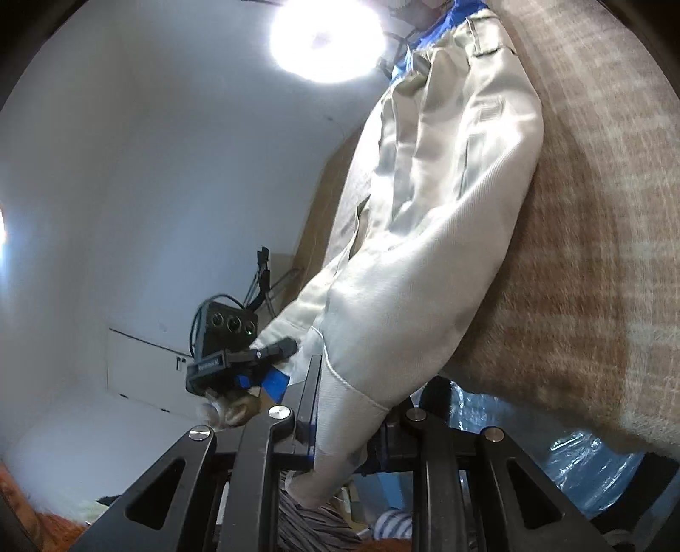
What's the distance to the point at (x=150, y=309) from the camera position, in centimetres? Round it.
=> Approximately 197 centimetres
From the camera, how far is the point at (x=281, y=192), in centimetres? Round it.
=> Approximately 235 centimetres
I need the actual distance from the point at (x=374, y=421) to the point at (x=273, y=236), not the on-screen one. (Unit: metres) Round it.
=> Approximately 2.49 metres
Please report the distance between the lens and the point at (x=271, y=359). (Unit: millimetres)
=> Approximately 264 millimetres
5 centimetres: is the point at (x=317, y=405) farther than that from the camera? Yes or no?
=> Yes
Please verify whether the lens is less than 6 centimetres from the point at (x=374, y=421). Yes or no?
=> No
